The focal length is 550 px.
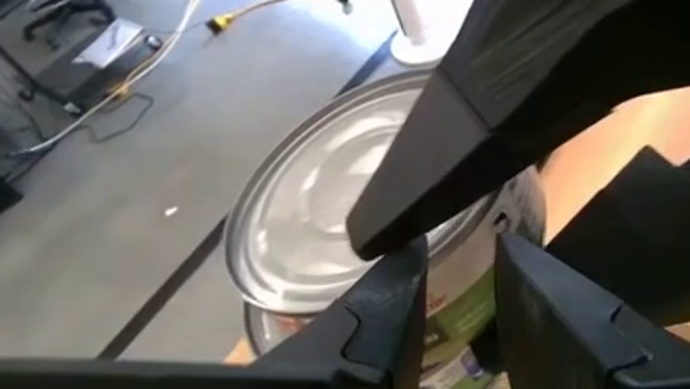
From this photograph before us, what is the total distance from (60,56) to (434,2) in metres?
2.004

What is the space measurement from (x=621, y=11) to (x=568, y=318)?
4.3cm

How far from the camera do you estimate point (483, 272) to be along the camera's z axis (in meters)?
0.132

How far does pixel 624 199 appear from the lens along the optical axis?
132 millimetres

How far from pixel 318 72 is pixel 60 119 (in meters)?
1.304

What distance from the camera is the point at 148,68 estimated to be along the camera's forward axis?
2.795m

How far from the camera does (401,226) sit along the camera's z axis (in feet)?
0.322

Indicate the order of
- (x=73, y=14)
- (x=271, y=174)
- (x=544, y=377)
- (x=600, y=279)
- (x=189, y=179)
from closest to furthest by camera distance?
(x=544, y=377)
(x=600, y=279)
(x=271, y=174)
(x=189, y=179)
(x=73, y=14)

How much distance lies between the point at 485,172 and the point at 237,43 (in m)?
2.721

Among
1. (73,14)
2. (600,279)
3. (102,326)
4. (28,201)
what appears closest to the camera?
(600,279)

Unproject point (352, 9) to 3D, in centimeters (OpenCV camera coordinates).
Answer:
(3.8, -84.6, 248.1)

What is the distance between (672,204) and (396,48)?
2.104 meters

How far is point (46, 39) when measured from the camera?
332.3 cm

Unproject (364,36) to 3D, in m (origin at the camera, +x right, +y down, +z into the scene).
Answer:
(0.086, -0.668, 2.297)

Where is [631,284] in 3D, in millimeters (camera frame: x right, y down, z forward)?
(65, 21, 120)

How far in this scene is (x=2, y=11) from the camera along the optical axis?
298.4 cm

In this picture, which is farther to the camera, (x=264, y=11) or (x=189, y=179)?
(x=264, y=11)

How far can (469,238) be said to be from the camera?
0.417 feet

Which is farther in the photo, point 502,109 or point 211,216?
point 211,216

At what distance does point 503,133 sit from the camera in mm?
84

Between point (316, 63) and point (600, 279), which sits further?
point (316, 63)

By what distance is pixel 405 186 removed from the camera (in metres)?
0.097

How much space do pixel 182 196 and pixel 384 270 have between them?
2.035 m
